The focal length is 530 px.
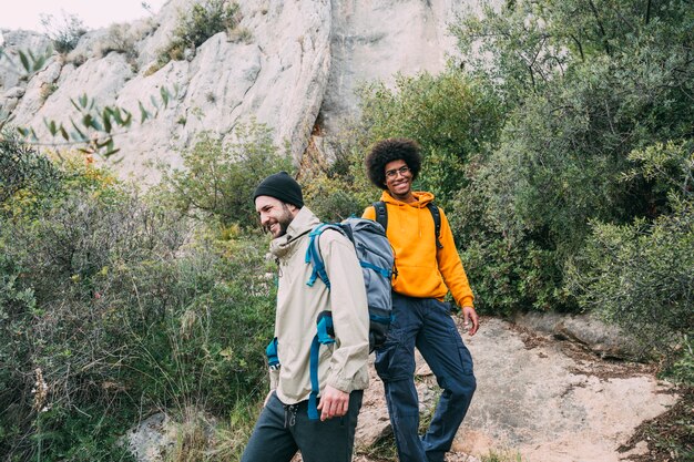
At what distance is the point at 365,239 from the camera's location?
2.96 m

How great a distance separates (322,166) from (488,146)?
6193 millimetres

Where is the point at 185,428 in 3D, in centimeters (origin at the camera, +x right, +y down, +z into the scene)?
(-146, 178, 477)

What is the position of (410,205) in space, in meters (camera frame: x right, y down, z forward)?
(0.44, -0.18, 3.66)

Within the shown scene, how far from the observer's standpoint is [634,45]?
18.2 ft

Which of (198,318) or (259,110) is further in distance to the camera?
(259,110)

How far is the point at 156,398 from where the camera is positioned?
16.9 ft

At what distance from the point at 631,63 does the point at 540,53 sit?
7.87ft

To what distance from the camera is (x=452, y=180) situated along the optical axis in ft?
28.1

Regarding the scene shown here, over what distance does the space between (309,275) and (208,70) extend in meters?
17.3

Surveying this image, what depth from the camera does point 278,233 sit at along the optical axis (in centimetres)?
275

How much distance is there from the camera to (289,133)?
14.5 meters

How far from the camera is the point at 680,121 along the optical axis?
5.38 metres

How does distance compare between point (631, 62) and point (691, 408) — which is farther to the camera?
point (631, 62)

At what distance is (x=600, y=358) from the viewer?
5555 millimetres

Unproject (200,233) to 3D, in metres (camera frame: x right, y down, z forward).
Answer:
(-1.79, 0.03, 6.44)

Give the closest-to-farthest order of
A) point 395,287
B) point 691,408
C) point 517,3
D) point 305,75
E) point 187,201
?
point 395,287
point 691,408
point 517,3
point 187,201
point 305,75

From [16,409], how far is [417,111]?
7034 millimetres

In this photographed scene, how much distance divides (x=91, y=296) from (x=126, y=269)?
462 millimetres

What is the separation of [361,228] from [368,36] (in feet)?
49.0

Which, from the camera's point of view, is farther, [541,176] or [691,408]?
[541,176]

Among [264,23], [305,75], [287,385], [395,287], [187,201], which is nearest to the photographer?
[287,385]

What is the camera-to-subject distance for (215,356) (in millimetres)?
5141
